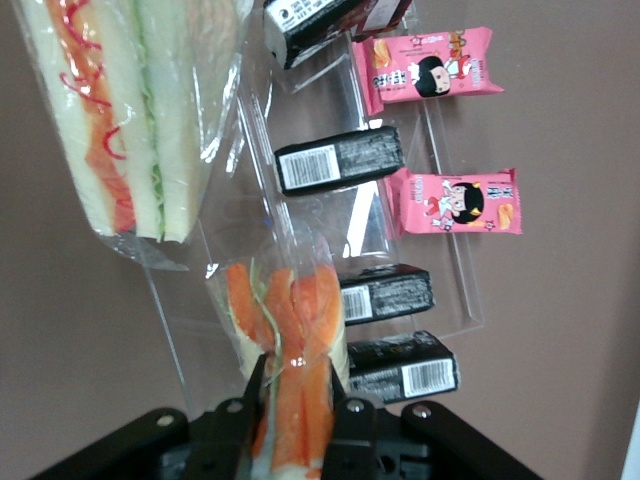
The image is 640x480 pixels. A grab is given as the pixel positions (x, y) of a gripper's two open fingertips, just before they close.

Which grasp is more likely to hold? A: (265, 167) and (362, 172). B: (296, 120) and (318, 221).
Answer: B

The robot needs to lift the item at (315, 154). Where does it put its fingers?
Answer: [[323, 125], [339, 205]]

